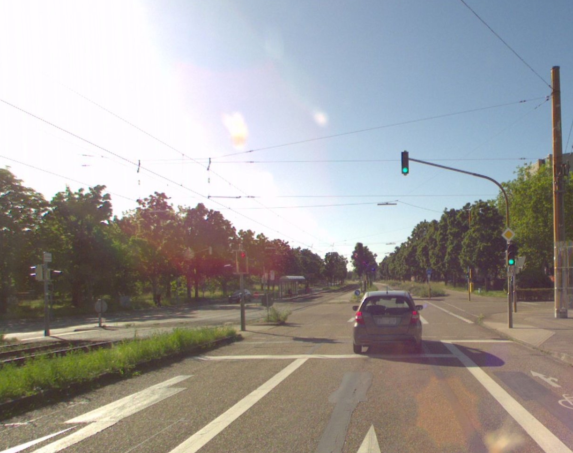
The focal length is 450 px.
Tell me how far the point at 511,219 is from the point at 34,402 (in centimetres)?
5640

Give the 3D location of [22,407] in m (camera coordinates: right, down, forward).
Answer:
(-3.36, 2.40, 6.70)

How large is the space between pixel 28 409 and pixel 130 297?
57.3 meters

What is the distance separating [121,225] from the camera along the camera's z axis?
50079 millimetres

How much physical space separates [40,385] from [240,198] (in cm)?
1445

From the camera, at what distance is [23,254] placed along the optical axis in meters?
43.4

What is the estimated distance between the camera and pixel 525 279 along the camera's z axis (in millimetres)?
42808

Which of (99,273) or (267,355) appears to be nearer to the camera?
(267,355)

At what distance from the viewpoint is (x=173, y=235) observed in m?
60.5

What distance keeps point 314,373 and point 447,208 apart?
7122 cm

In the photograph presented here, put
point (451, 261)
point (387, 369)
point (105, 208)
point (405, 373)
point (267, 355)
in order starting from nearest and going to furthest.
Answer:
point (405, 373)
point (387, 369)
point (267, 355)
point (105, 208)
point (451, 261)

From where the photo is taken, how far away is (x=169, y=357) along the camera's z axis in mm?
10756

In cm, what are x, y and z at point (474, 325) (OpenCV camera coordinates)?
(771, 393, 1708)

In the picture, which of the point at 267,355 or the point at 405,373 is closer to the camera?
the point at 405,373

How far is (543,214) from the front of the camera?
4803 centimetres

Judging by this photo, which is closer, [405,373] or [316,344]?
[405,373]

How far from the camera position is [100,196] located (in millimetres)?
49239

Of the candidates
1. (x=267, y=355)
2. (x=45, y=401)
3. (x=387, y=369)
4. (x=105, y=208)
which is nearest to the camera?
(x=45, y=401)

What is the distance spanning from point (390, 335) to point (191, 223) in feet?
215

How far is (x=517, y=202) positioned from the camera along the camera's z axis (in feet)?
169

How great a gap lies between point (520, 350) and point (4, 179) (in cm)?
4583

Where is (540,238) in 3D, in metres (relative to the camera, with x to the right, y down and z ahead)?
(31.25, 1.16, 50.79)

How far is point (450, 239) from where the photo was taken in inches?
2448
